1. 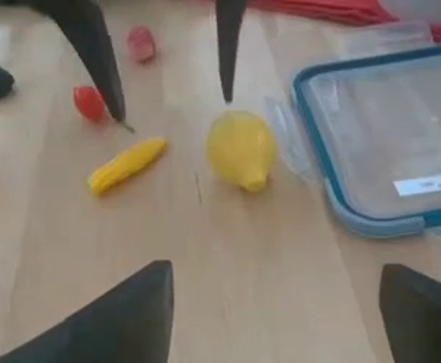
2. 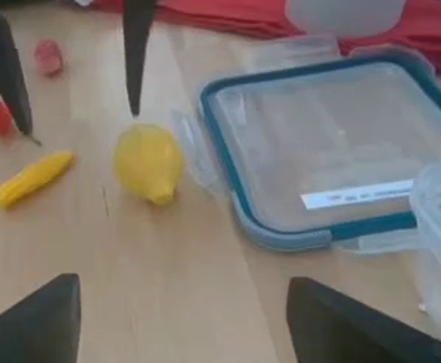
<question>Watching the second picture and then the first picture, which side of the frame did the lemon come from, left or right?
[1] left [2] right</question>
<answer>[1] left</answer>
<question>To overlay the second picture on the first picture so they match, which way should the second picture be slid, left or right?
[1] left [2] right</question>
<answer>[2] right</answer>
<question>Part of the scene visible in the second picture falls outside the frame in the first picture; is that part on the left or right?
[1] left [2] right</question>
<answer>[2] right</answer>
